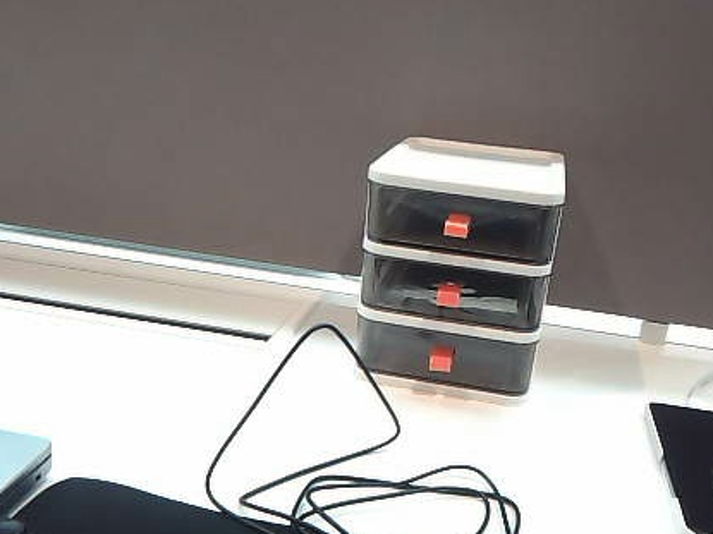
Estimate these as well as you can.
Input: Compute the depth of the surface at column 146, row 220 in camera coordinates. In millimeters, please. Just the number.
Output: 765
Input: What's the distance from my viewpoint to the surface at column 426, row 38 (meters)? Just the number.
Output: 0.651
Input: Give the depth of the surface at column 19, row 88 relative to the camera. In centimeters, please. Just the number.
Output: 74.5
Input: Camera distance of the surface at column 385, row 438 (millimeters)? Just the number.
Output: 509
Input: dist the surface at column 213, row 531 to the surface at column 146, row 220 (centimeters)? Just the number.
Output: 43.0
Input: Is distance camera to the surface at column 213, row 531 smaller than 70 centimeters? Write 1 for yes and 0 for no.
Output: 1
